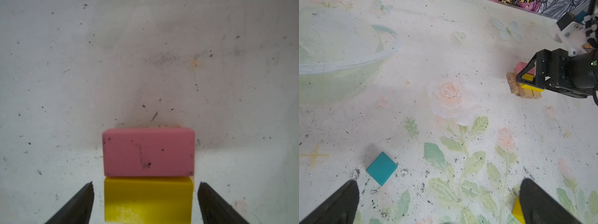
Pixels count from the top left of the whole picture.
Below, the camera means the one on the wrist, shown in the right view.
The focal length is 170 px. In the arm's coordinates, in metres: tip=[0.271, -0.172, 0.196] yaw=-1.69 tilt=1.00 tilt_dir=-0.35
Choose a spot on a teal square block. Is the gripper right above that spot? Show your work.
Teal square block: pixel (381, 168)
Where the gripper would land: (397, 191)
Gap right in the image ≈ -0.027 m
Gap up in the image ≈ 0.027 m
Image right, in the arm's axes = (cos(yaw), sin(yaw)) = (cos(-1.69), sin(-1.69)) = (-0.119, -0.993)
Image up, in the arm's axes = (-sin(yaw), cos(yaw)) = (0.993, -0.119)
Move = gap right · image right + gap up · image up = -0.027 · (-0.119, -0.993) + 0.027 · (0.993, -0.119) = (0.030, 0.024) m
Target = tip + move = (0.271, -0.172) + (0.030, 0.024) = (0.301, -0.148) m
Length of the move = √(0.030² + 0.024²) = 0.038 m
Lined up (within 0.02 m)? 0.038 ≥ 0.02, so no
